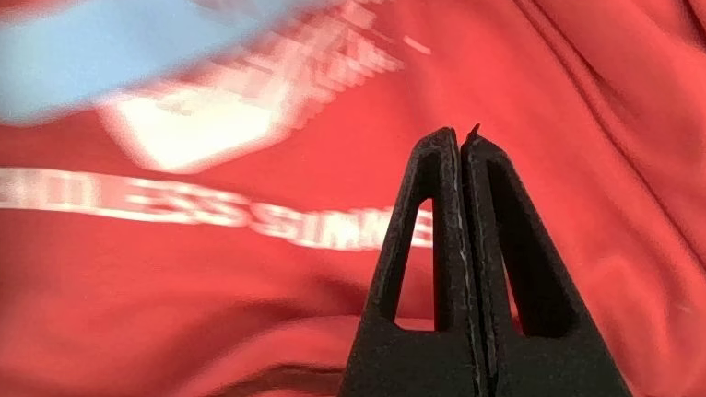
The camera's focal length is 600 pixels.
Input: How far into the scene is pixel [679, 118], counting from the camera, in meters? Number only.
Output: 0.186
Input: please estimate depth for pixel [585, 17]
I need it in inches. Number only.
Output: 7.1
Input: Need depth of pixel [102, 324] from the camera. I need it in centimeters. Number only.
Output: 17.1
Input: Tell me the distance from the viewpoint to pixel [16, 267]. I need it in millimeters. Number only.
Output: 162
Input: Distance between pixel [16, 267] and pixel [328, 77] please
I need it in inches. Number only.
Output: 3.7
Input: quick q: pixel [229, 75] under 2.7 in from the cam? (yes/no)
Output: no
